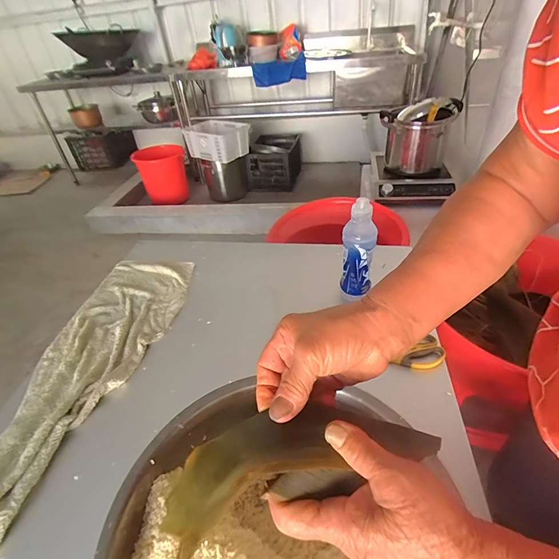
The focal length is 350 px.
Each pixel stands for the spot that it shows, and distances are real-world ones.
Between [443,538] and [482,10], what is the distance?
78.55 inches

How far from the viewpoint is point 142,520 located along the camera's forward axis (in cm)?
40.8

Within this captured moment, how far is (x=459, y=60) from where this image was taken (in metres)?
1.893

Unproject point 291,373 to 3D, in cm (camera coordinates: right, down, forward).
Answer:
(0.9, 6.9, 25.7)

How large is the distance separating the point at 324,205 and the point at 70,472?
3.528ft

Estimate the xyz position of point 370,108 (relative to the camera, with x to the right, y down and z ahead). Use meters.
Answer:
(0.561, -1.053, 2.142)

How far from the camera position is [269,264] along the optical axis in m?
0.901

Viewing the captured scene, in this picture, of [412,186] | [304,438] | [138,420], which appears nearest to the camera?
[304,438]

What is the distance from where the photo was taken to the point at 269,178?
7.712ft

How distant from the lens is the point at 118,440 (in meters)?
0.560

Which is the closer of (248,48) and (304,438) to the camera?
(304,438)

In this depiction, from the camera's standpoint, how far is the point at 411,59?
2.041m

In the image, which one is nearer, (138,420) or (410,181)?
(138,420)

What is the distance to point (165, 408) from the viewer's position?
59.7cm

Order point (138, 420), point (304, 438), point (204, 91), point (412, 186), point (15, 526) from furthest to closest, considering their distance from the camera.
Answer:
point (204, 91) → point (412, 186) → point (138, 420) → point (15, 526) → point (304, 438)

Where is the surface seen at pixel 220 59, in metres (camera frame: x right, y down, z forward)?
(-0.409, -1.538, 2.432)

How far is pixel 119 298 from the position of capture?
0.829 meters

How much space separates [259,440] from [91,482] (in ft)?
1.363

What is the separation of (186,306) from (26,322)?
47.65 inches

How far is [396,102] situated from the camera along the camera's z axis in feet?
7.041

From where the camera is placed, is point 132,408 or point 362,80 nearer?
point 132,408

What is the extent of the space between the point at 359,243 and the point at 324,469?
1.693ft

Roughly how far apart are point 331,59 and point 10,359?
243.3cm
